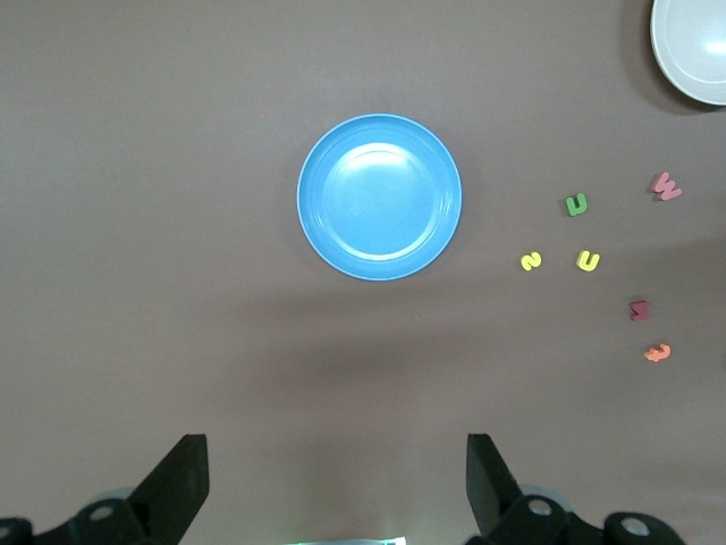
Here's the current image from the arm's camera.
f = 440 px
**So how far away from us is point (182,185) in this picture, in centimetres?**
54.6 centimeters

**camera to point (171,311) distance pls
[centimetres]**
57.8 centimeters

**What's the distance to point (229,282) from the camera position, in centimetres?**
57.1 centimeters

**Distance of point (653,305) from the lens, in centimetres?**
58.0 centimeters

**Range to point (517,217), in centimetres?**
55.6 centimeters

